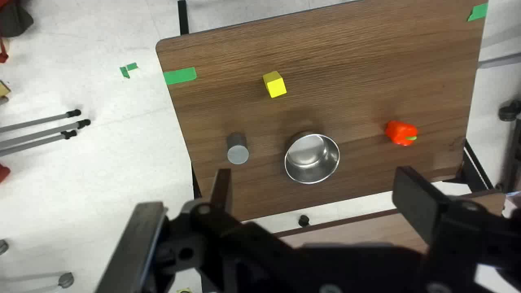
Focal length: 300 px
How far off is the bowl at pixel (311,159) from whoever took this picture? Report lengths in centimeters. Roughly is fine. 70
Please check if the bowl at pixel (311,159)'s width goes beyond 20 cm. no
